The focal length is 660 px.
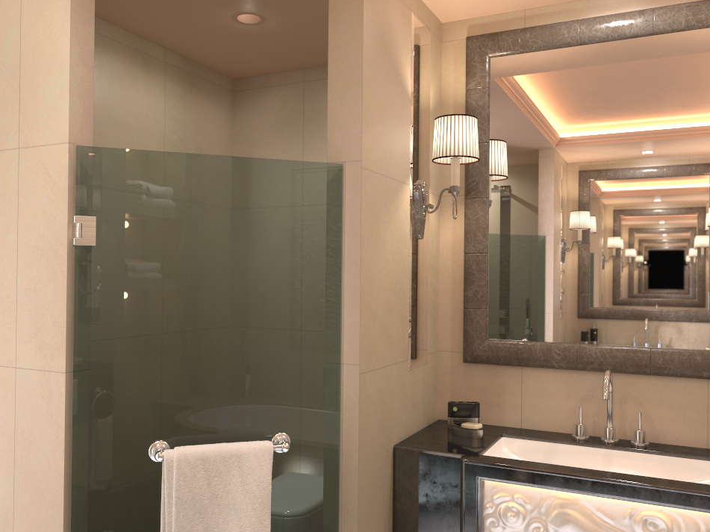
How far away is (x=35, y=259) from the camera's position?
1.87m

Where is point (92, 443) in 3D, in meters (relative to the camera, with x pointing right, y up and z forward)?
(-1.85, -1.25, 4.63)

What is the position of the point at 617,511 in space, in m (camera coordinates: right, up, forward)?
(0.77, -0.73, 1.96)

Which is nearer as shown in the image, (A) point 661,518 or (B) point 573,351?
(A) point 661,518

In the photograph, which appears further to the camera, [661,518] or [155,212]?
[155,212]

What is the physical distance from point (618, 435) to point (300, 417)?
2.72 metres

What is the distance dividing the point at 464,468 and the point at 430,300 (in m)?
0.73

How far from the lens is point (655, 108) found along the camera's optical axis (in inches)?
94.1

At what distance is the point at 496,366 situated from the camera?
2636 millimetres

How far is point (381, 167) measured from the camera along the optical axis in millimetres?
2193

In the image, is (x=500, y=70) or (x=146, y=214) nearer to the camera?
(x=500, y=70)

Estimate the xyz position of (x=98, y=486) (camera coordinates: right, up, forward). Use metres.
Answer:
(-1.77, -1.53, 4.55)

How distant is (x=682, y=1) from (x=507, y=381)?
1.52 meters

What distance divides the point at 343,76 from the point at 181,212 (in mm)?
3438

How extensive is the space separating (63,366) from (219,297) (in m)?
3.37

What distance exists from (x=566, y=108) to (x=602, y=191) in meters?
0.35

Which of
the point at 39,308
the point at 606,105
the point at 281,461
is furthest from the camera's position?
the point at 281,461

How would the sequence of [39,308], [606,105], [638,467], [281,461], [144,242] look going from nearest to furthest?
[39,308] < [638,467] < [606,105] < [281,461] < [144,242]

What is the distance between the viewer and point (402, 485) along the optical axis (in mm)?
2268

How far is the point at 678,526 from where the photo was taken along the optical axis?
6.19 feet

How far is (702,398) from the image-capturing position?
232 centimetres

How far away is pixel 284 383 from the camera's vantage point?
4861mm

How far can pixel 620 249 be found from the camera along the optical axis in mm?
2430
